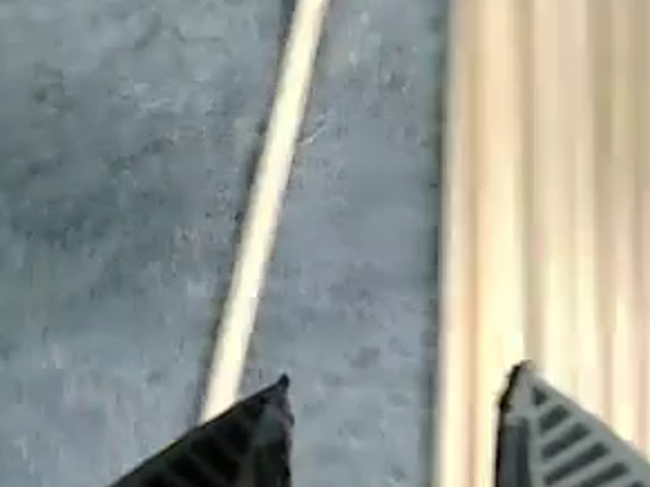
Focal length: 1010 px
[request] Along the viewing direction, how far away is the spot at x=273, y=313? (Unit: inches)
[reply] Around 8.5 in.
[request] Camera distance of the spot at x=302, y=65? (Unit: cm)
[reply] Its depth is about 21.2 cm.
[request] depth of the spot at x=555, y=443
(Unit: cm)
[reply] 11.0 cm, roughly.
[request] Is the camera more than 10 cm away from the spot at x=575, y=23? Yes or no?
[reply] yes
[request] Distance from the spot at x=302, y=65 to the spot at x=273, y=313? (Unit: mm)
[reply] About 53 mm.
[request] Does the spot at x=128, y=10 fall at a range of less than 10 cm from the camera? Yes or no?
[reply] no
